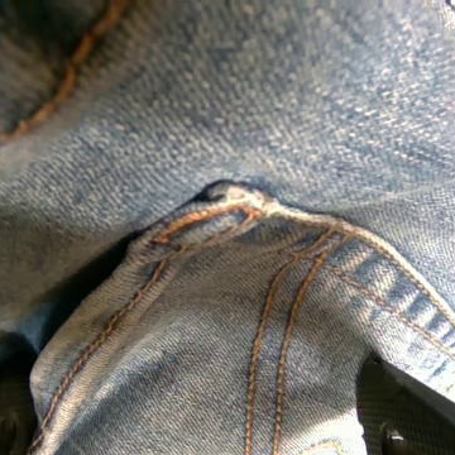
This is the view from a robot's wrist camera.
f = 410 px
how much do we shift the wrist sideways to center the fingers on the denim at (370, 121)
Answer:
right 3 centimetres
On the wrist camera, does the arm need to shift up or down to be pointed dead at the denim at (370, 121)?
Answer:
up
